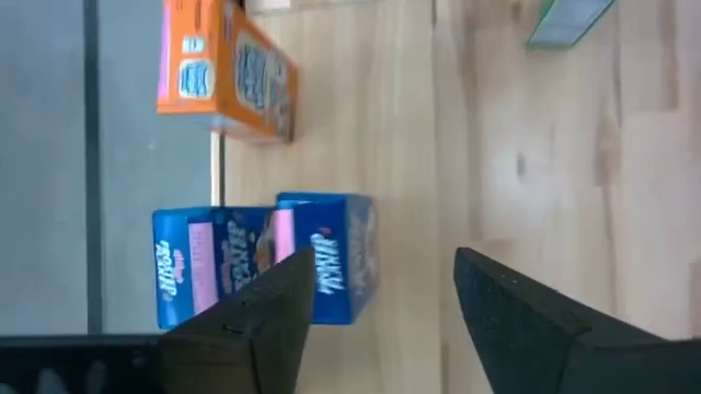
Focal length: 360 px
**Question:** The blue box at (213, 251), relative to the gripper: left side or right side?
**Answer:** left

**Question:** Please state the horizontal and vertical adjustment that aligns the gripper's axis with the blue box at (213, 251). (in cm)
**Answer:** left by 9.1, down by 4.1

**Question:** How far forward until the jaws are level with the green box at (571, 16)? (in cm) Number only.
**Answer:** 20.2

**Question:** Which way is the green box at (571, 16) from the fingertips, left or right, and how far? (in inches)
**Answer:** right by 6.1

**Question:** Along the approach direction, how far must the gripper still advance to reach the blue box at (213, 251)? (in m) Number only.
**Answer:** 0.084

